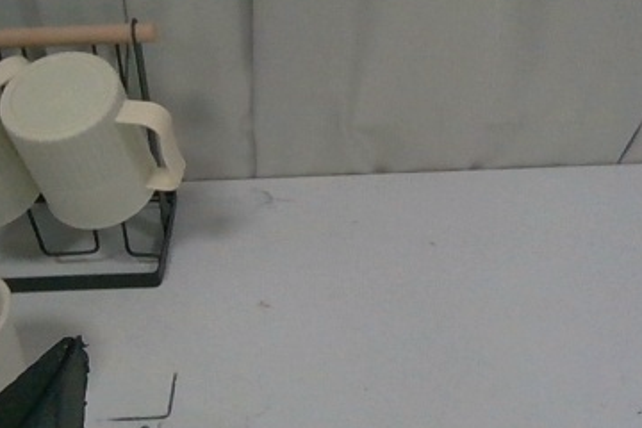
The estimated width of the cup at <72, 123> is 86 millimeters.
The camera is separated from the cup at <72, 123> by 419 millimeters.
